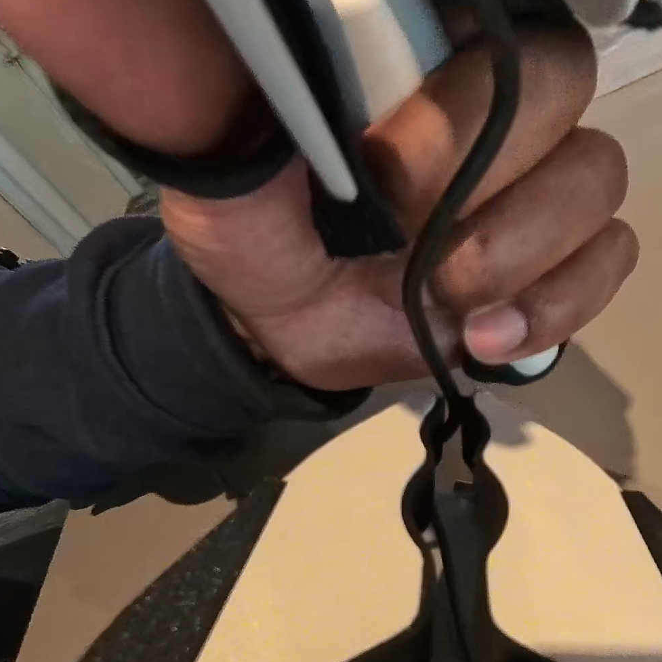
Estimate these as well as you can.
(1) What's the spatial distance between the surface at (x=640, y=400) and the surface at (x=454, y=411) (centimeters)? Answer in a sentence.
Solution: From the surface at (x=640, y=400) to the surface at (x=454, y=411) it is 11.0 cm.
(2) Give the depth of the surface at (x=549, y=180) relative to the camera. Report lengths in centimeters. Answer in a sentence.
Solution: The surface at (x=549, y=180) is at a depth of 10.4 cm.
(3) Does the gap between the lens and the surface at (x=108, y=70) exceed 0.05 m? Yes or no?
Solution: Yes
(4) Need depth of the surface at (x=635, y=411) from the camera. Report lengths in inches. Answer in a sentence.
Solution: The distance between the lens and the surface at (x=635, y=411) is 7.3 in.
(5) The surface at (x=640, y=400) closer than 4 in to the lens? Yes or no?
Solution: No
